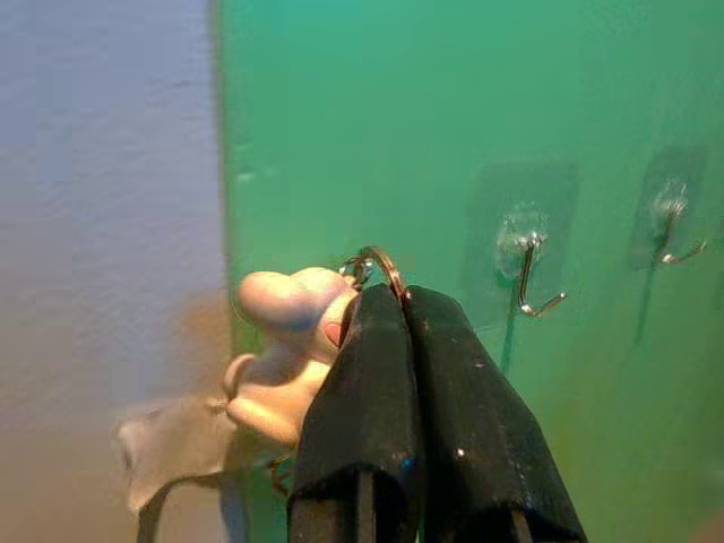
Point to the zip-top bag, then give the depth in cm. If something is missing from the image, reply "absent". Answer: absent
